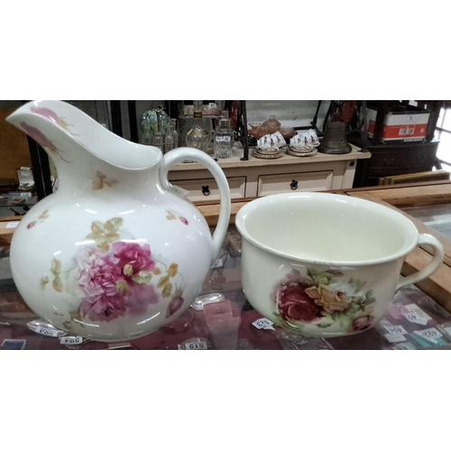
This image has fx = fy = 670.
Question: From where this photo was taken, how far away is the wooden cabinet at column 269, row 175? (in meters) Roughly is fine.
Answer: 3.19

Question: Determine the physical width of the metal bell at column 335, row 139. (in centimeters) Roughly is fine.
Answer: 16

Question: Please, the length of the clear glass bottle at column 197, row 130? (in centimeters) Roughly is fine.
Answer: 23

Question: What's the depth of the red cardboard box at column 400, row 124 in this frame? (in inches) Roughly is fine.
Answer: 131

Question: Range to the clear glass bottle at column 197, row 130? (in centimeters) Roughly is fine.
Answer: 309

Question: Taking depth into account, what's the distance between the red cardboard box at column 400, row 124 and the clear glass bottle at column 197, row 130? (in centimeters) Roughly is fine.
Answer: 103

